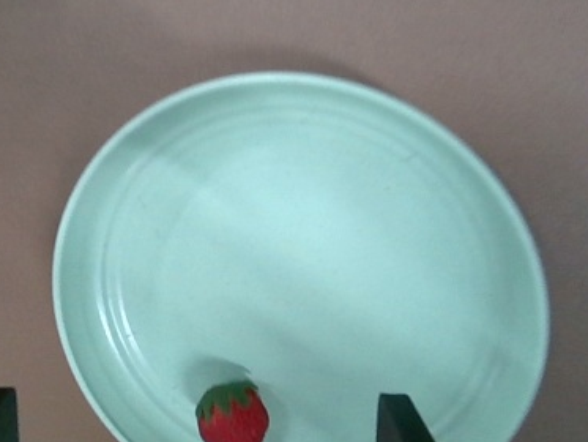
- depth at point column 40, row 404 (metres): 0.312
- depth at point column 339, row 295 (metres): 0.264
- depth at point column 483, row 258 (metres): 0.243
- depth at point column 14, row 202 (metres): 0.277
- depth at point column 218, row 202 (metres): 0.258
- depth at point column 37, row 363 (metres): 0.304
